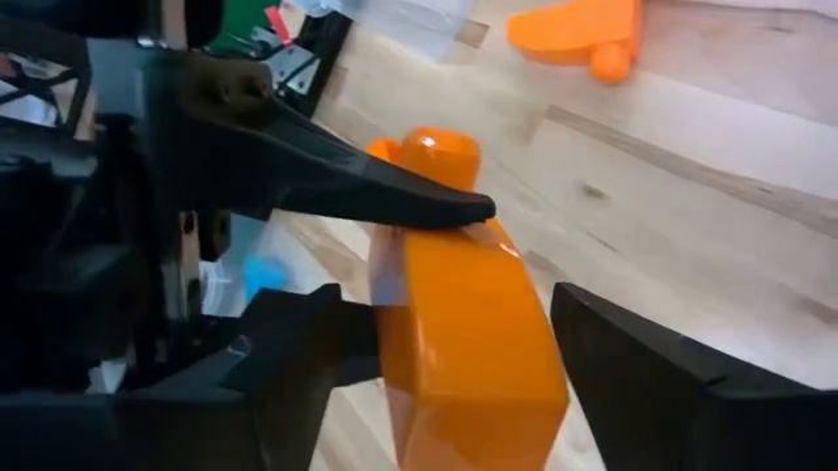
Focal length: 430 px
How big is the sideways gap from the hand to the orange block at (583,32), and which way (inches)?
Answer:
4 in right
How far ahead, along the approach direction, is the orange block at (583,32) from the gripper fingers (inches)?
Answer:
9 in
Vertically, in the gripper's view, how far is the orange block at (583,32) from the jaws' center line (inches)?
Answer:
3 in up
